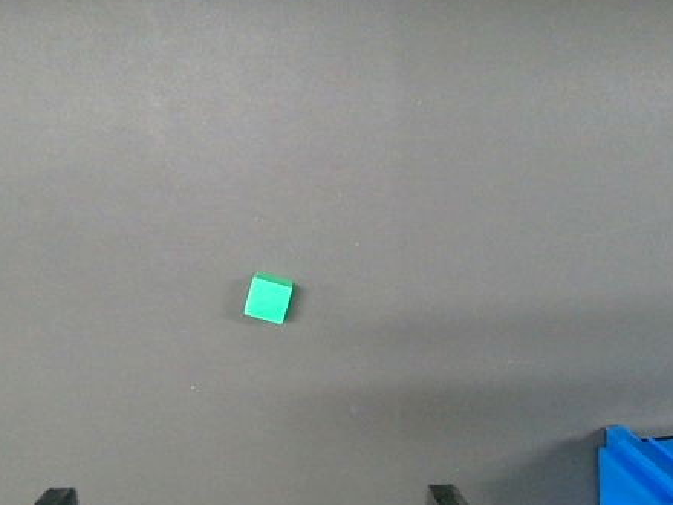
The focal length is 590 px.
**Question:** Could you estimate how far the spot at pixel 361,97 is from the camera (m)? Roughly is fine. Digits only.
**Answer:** 0.54

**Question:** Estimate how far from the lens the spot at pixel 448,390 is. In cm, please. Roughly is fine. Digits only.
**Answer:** 58

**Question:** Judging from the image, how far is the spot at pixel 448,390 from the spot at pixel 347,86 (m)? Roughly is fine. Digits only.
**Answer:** 0.30

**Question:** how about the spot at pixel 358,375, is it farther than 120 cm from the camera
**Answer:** No

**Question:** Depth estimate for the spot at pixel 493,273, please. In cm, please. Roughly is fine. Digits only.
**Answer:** 57

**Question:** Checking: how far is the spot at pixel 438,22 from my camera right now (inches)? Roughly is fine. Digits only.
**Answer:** 21

